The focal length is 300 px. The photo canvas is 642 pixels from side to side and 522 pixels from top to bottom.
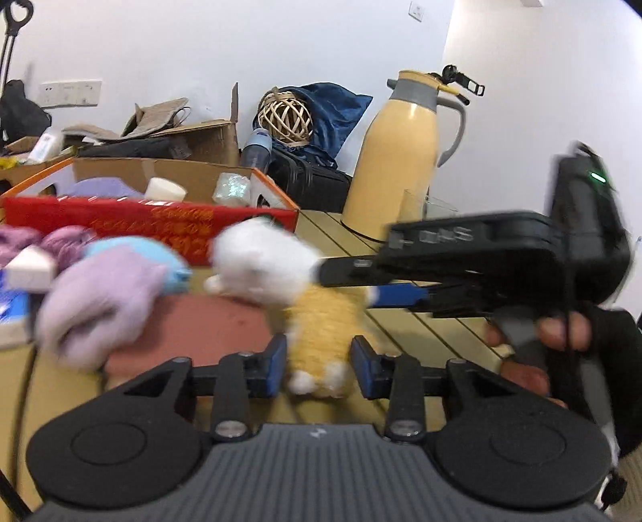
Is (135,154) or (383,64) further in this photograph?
(383,64)

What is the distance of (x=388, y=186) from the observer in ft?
1.523

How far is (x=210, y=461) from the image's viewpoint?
0.048 meters

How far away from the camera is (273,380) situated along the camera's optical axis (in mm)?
108

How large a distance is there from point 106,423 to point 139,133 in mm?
564

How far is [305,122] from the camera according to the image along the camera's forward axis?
87.0 centimetres

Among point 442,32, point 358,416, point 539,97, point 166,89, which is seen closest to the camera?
point 358,416

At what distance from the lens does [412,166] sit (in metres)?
0.447

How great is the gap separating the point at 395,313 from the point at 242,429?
264 millimetres

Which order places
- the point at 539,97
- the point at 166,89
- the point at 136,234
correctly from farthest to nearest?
the point at 539,97
the point at 166,89
the point at 136,234

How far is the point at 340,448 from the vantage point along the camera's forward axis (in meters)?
0.054

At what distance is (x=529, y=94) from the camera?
0.991m

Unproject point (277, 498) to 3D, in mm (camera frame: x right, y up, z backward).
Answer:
(-7, -40, -40)

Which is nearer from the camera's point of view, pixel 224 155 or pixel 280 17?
pixel 224 155

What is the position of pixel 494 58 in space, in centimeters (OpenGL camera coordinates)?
(89.8, 108.0, -105.6)

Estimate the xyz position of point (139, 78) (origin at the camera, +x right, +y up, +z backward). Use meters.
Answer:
(-0.584, 0.614, -0.693)

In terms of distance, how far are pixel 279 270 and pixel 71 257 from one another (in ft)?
0.589

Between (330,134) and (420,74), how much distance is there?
49.9cm

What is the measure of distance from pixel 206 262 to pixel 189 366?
208 millimetres

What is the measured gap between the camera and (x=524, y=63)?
3.148ft

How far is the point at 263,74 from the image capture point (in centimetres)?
87.8

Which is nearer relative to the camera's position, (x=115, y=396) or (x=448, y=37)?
(x=115, y=396)

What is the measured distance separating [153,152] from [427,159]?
18.54 inches
